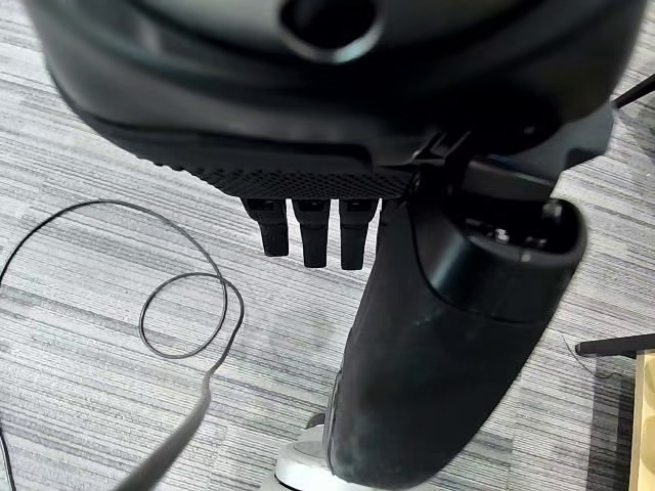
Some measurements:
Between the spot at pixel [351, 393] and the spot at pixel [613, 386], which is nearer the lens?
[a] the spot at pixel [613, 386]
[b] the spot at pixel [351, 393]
b
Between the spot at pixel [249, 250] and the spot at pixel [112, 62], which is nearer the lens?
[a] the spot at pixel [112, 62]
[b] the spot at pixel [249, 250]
a
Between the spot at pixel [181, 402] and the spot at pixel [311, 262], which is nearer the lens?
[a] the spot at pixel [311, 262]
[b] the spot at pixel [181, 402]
a
